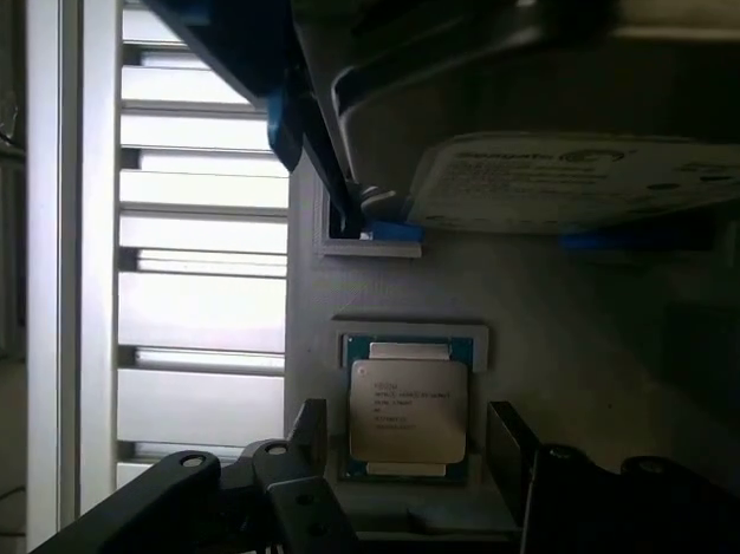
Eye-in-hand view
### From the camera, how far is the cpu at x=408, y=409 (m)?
0.165

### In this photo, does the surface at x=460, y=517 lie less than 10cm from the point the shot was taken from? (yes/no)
No.

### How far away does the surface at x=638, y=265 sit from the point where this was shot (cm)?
17.5

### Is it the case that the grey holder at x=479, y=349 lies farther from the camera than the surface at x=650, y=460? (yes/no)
Yes.

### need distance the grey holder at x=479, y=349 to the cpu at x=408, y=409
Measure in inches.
1.3

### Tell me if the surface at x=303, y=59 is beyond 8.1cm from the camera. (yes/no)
No.

